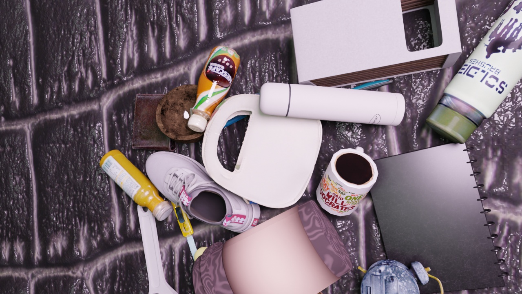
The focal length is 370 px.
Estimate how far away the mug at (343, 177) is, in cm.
62.0
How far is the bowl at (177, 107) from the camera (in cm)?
73.8
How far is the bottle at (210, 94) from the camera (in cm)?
69.1
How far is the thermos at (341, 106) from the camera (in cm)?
59.2
